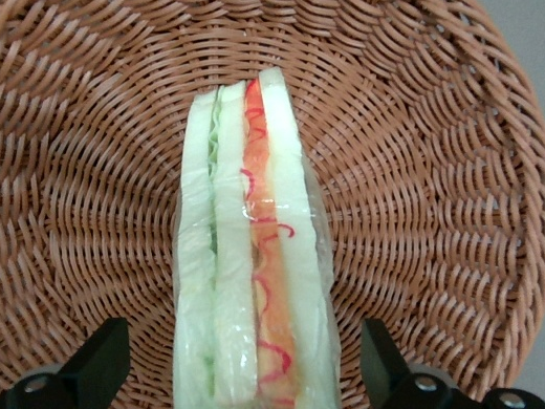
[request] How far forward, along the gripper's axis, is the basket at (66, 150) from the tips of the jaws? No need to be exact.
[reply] 7 cm
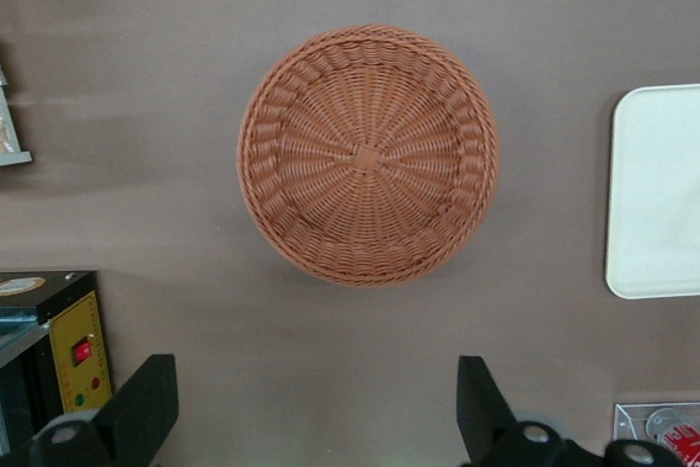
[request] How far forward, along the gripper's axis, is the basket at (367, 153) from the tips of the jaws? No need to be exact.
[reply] 43 cm
